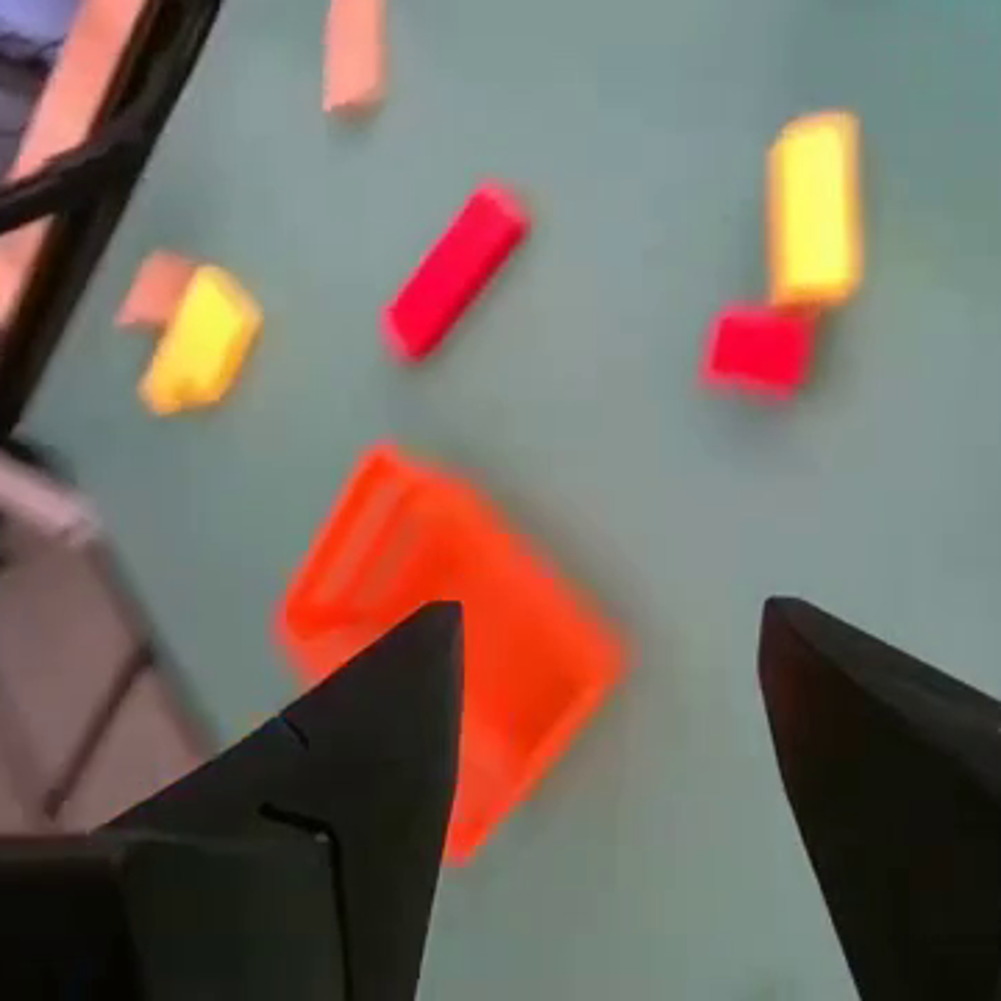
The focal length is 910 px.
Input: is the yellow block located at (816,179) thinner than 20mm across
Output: No
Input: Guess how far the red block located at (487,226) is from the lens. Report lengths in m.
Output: 0.43m.
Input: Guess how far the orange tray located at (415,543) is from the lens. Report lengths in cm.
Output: Around 46cm.
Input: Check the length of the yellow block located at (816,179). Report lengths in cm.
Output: I'd say 7cm.
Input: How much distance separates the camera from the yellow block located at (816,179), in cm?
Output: The yellow block located at (816,179) sits about 33cm away.
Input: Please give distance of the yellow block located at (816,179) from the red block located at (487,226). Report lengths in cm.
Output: Just about 16cm.
